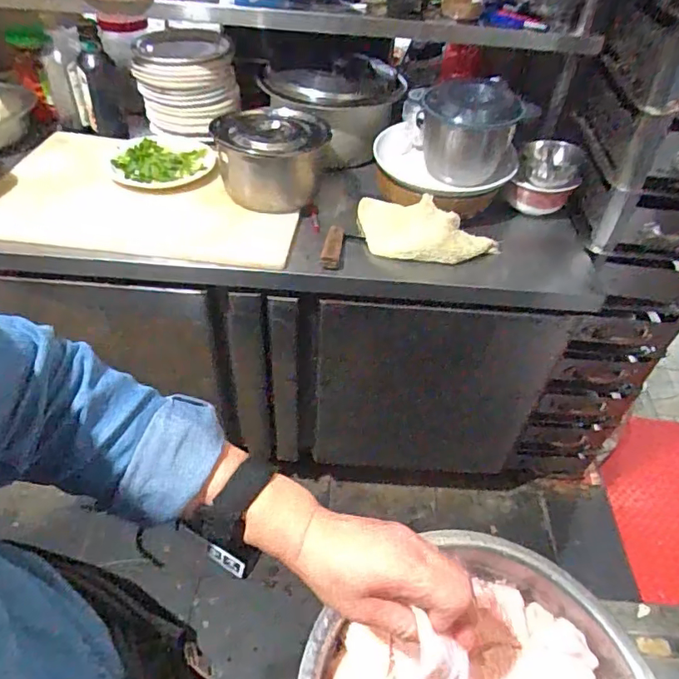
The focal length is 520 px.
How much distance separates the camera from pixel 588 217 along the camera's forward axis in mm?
1013

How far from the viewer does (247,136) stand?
966 mm

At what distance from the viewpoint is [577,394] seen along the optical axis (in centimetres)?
126.1

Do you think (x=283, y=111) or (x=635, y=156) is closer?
(x=635, y=156)

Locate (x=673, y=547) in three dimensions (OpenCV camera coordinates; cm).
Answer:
(104.4, 64.9, 161.5)

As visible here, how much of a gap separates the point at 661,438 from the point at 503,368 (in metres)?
1.222

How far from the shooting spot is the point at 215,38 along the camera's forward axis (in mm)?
1194

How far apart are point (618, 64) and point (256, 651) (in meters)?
1.471

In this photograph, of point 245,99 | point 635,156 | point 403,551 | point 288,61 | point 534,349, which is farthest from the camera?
point 288,61

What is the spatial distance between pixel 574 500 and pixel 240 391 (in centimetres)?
102.4

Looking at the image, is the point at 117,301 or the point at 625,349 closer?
the point at 117,301

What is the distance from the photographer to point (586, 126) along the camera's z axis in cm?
110.5

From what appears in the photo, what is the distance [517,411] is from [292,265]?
23.57 inches

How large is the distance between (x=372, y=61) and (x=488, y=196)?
0.469 meters

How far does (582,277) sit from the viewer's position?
3.494ft

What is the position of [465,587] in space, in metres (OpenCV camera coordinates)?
(0.084, 0.164, 0.343)

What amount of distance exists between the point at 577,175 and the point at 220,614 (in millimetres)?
1253

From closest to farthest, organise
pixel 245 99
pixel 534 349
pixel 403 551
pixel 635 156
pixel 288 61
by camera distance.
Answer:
pixel 403 551 → pixel 635 156 → pixel 534 349 → pixel 245 99 → pixel 288 61

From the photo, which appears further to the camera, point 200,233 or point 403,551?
point 200,233

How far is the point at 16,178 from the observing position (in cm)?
100.7

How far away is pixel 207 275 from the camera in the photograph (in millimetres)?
903

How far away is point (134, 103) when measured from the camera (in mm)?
1170

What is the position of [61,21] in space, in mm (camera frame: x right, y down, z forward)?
(-544, -622, 1011)
